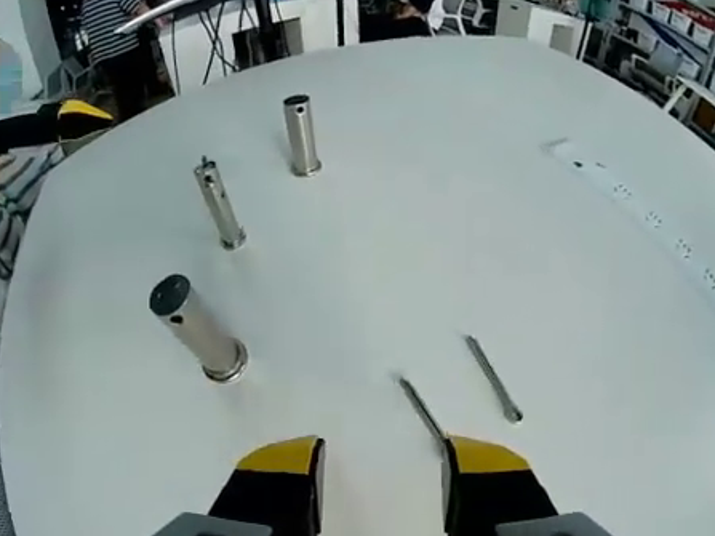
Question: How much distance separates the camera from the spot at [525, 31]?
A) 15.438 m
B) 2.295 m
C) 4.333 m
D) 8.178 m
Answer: B

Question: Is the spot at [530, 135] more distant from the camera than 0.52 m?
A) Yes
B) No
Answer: B

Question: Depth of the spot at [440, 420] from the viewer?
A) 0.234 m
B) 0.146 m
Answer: B

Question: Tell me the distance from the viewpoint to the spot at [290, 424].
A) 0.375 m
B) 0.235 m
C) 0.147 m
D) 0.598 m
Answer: C

